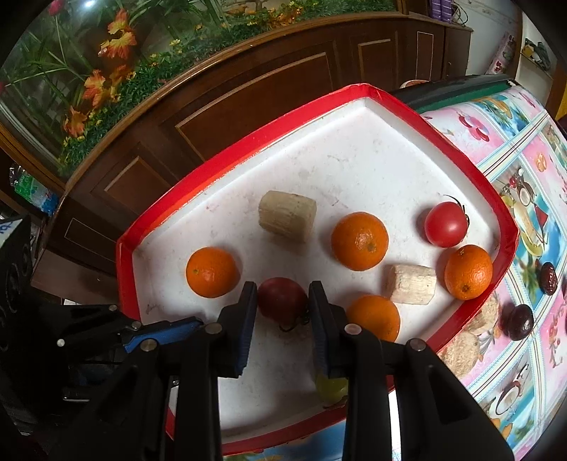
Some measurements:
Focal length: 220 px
1. how wide would u say the dark red tomato is
The dark red tomato: about 3.1 cm.
2. As seen in the photo, which lies farther from the camera: the orange or the green grape?
the orange
3. Distance from the green grape seen at (331, 388) to the dark red tomato seen at (282, 300)?
That's roughly 5.7 cm.
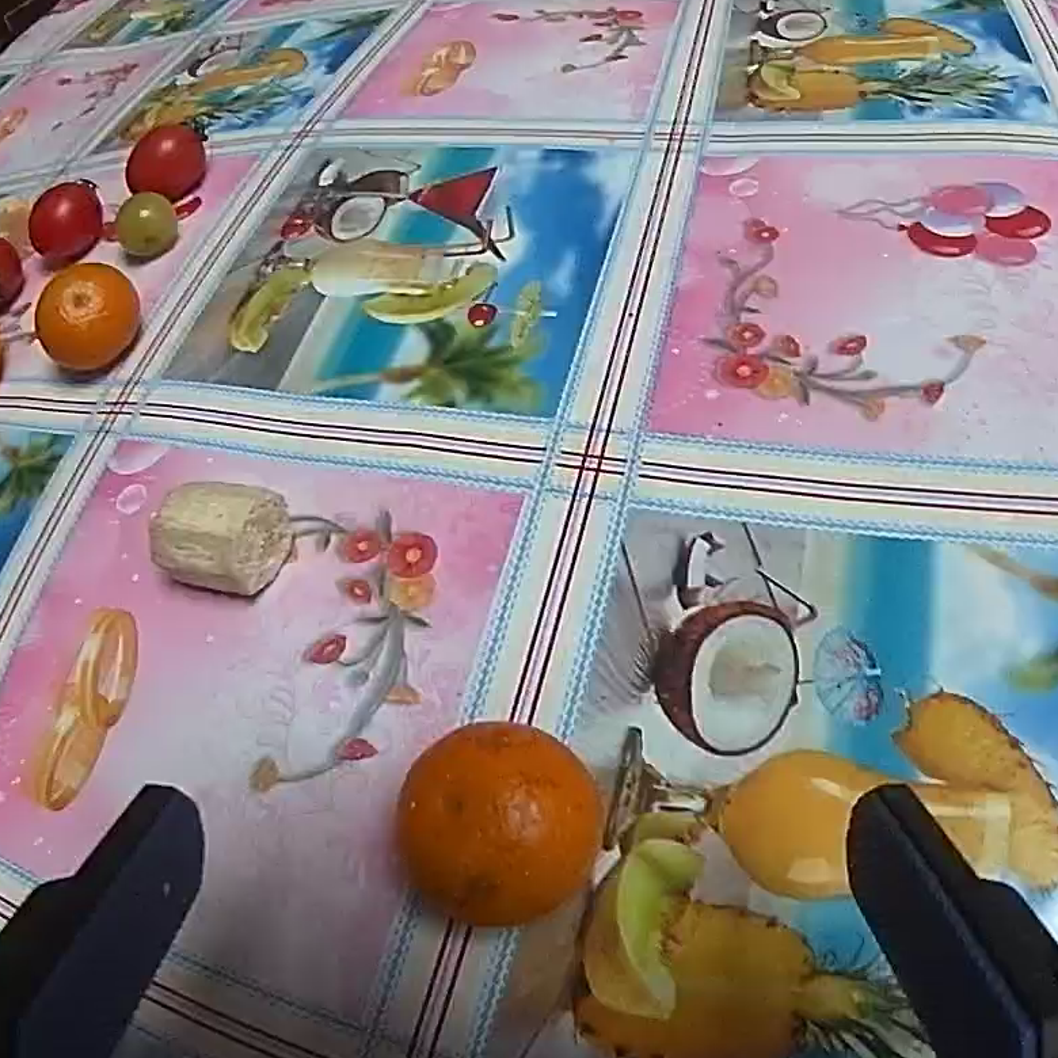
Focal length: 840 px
4. how wide would u say the lone orange is
The lone orange: about 3.5 cm.
